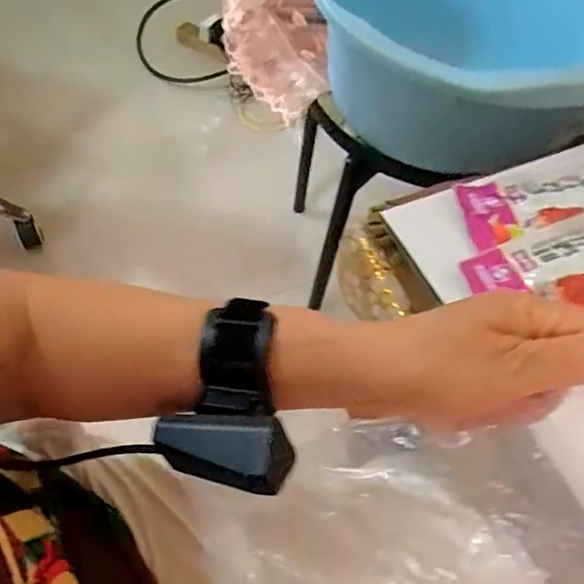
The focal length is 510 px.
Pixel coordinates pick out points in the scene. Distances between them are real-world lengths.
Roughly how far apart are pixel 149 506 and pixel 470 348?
0.726 feet

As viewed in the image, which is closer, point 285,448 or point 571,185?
point 285,448

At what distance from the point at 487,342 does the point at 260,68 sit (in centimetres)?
60.3

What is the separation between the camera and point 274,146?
1.17 metres

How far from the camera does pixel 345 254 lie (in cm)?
46.3

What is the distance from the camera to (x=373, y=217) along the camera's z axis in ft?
1.46

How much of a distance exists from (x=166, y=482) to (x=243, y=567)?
74 millimetres

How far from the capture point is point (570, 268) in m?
0.40

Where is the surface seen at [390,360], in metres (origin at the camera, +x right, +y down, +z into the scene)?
(0.043, 0.033, 0.238)

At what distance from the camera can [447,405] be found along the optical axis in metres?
0.24

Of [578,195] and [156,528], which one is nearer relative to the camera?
[156,528]

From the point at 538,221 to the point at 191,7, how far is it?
3.402ft

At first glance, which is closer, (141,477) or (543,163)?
(141,477)

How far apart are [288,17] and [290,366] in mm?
605

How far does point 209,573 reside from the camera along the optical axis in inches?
11.49

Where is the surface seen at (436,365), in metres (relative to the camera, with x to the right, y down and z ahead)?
(0.062, 0.034, 0.234)

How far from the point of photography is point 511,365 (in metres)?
0.23

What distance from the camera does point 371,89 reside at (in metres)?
0.62

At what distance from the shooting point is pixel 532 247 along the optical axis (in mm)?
404

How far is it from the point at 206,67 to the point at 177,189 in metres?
0.31

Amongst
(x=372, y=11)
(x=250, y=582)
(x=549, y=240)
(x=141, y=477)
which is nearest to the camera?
(x=250, y=582)

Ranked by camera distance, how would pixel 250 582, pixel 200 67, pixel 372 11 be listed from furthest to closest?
1. pixel 200 67
2. pixel 372 11
3. pixel 250 582

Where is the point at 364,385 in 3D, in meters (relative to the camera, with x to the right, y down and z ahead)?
(0.033, 0.046, 0.247)
